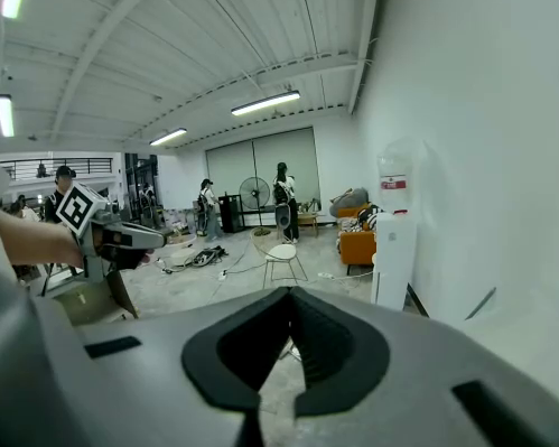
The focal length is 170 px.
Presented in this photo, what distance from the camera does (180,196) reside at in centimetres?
524.8

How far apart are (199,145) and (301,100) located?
10.857 ft

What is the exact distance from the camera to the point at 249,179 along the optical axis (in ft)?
14.039

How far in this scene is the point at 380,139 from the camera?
193.4 cm

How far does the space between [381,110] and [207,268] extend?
3410 mm

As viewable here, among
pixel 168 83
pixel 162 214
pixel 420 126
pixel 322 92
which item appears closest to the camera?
pixel 420 126

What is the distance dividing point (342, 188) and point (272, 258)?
284.7 centimetres

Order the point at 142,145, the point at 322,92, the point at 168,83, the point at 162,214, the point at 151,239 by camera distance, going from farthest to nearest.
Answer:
the point at 162,214 → the point at 142,145 → the point at 322,92 → the point at 168,83 → the point at 151,239

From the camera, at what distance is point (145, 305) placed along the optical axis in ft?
5.722

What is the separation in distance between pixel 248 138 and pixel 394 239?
4305 millimetres

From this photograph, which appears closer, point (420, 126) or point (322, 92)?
point (420, 126)

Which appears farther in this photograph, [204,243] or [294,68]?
[204,243]

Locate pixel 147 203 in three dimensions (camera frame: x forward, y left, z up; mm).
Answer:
(4763, 4291, 562)

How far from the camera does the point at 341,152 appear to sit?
11.915 ft

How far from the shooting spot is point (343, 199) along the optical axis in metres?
3.322

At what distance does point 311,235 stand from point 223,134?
3727mm

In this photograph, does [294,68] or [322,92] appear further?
[322,92]

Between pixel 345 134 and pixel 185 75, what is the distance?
3.410 metres

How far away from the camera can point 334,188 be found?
3.876 metres

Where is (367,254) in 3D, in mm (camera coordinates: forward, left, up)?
(1854, -1030, -384)

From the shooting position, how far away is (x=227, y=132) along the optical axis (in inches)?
171.61

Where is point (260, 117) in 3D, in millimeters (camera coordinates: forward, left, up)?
(3707, 494, 2603)

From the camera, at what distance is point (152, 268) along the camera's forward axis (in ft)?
9.172
